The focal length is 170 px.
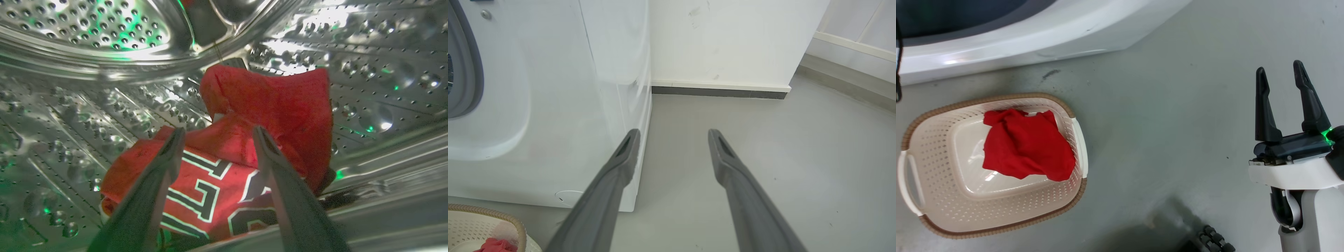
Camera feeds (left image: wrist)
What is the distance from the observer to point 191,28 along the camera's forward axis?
0.929 feet

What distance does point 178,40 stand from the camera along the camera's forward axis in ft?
0.94

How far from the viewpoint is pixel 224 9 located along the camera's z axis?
27.5 centimetres

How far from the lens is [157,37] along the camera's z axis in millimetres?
273

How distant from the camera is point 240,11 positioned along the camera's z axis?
0.28 metres
